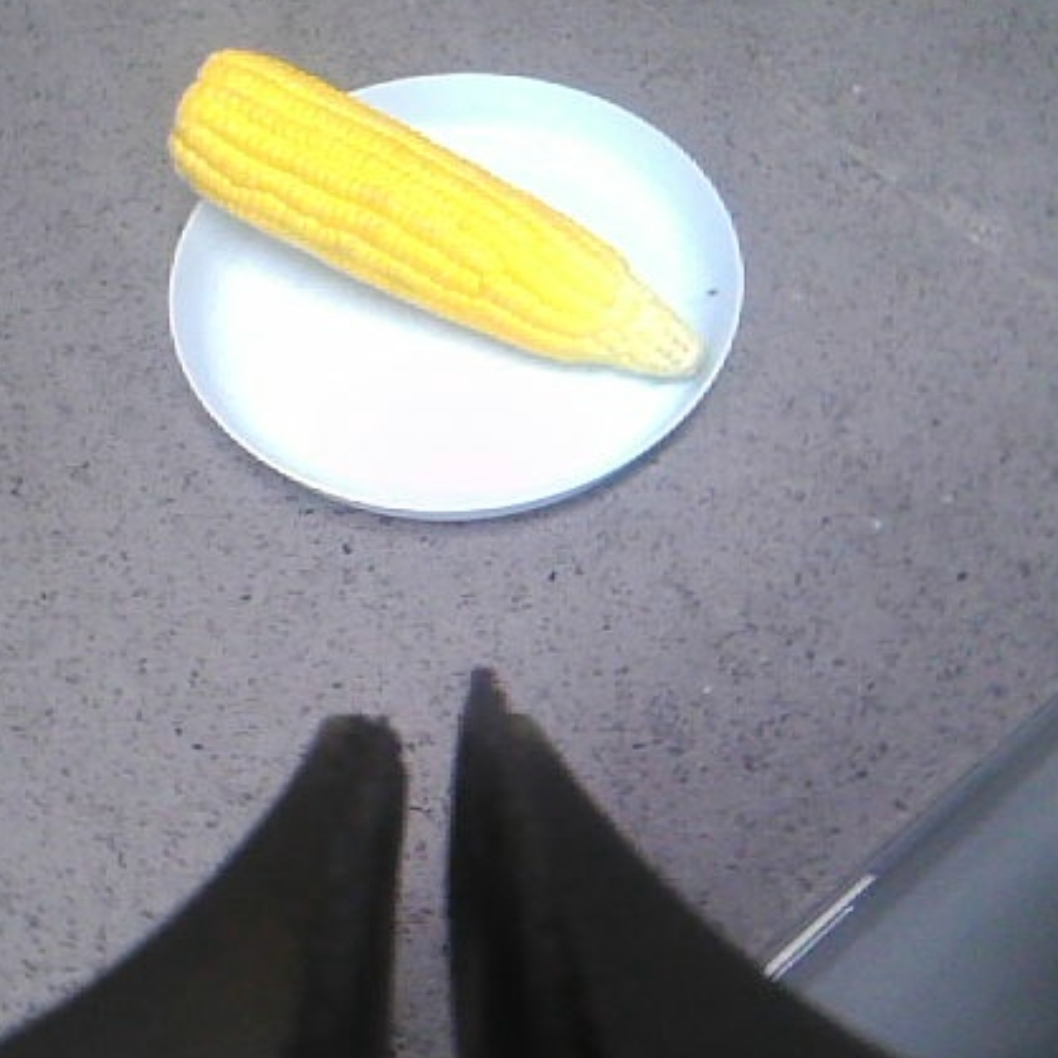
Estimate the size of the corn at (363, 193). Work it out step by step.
Actual size ≈ 18.0 cm
Edge pixels: (182, 98), (695, 368)
Size in pixels = √((695 − 182)² + (368 − 98)²) = 580 px
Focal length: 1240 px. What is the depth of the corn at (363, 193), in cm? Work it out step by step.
Distance from the camera = focal length × actual size ÷ size in pixels = 1240 × 18.0 ÷ 580 = 38.5 cm
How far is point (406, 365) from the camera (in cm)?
40.1
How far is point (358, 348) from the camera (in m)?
0.406
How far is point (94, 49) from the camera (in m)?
0.500
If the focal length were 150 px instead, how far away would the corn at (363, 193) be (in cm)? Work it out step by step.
Distance from the camera = focal length × actual size ÷ size in pixels = 150 × 18.0 ÷ 580 = 4.7 cm
